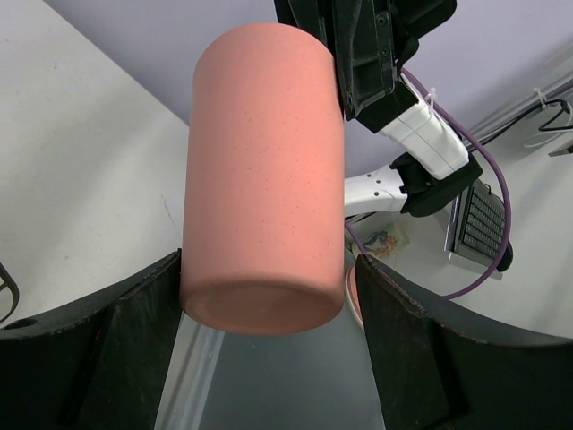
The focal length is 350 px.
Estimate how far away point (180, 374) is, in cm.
45.0
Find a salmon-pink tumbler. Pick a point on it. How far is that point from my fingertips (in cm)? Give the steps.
Where the fingertips would meet: pixel (271, 259), depth ≈ 14.9 cm
Salmon-pink tumbler: pixel (263, 266), depth ≈ 11.2 cm
Ahead = object depth - fingertip depth = 11.2 - 14.9 = -3.7 cm
Right of the fingertips ≈ -0.1 cm
Down from the fingertips ≈ -0.2 cm
Straight-line distance = sqrt(ahead^2 + right^2 + down^2) = sqrt((-3.7)^2 + (-0.1)^2 + (-0.2)^2) = 3.7 cm
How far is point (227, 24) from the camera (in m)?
0.65
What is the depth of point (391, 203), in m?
0.54
